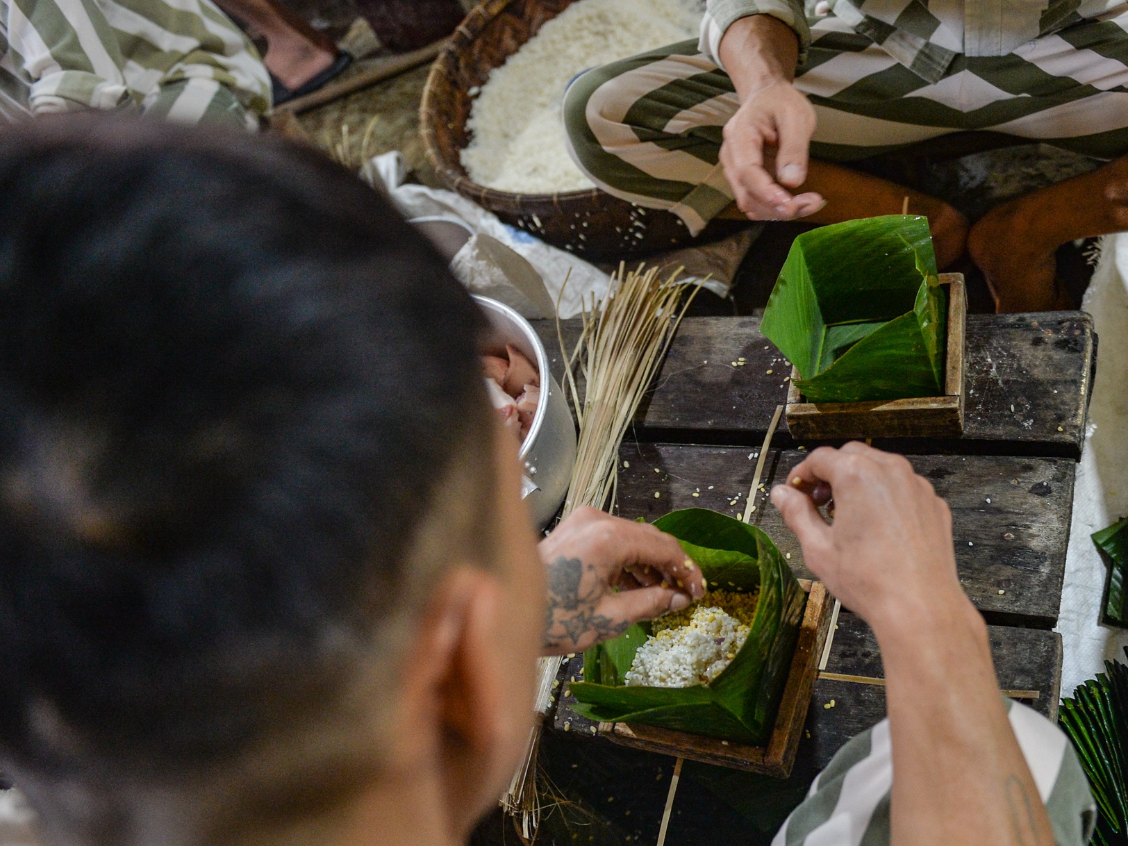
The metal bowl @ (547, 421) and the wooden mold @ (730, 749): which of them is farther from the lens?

The metal bowl

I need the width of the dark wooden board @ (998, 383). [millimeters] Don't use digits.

One hundred twenty-four millimetres

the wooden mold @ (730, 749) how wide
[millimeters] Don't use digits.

Two hundred seven millimetres

